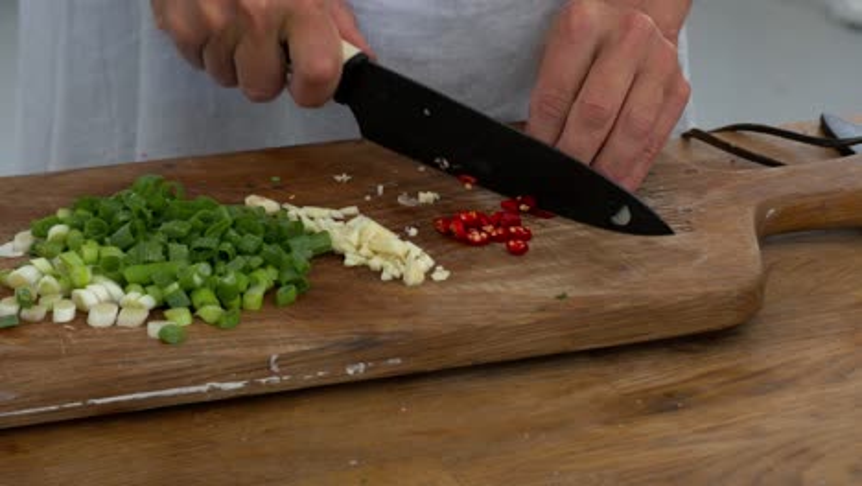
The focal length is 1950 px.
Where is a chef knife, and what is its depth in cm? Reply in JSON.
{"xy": [483, 150], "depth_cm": 105.4}
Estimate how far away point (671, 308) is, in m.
0.967
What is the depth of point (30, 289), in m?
0.951
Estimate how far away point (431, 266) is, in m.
0.993
